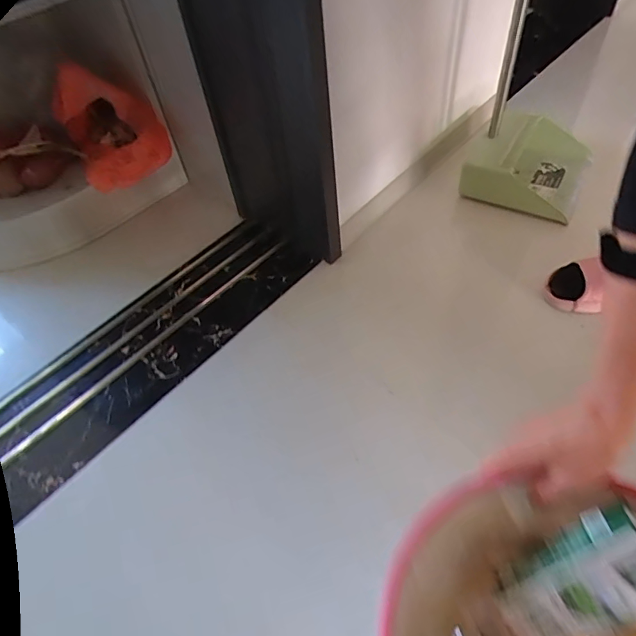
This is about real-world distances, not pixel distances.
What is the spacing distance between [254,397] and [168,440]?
15.5 cm

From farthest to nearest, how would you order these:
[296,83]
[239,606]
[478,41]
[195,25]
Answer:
[478,41]
[296,83]
[239,606]
[195,25]

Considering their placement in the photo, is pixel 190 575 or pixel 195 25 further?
pixel 190 575

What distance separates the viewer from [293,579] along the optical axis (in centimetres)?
69.1

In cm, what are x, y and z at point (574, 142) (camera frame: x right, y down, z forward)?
(61.6, -42.4, 105.8)

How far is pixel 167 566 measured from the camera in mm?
680

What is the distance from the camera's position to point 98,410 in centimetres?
75.1

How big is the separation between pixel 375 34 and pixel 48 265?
0.889 meters

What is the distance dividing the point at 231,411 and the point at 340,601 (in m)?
0.338

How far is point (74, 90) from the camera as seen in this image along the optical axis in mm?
937

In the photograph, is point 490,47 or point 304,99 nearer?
point 304,99

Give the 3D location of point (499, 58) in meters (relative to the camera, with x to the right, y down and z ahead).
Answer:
(0.445, -0.637, 1.079)

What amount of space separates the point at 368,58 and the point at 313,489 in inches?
29.02

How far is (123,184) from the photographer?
102.2 centimetres

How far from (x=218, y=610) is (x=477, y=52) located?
4.006 ft

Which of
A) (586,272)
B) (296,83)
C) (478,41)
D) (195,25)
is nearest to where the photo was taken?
(195,25)

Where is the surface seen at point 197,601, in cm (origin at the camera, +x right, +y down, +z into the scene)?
(-18.2, 43.0, 66.7)

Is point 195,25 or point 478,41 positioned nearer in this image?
point 195,25

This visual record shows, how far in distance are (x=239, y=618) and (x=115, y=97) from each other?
102.7 centimetres

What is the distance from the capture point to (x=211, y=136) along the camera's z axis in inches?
40.73

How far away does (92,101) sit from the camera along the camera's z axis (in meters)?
0.963

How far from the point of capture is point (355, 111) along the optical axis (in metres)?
0.810

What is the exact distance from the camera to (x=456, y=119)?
110.4 centimetres
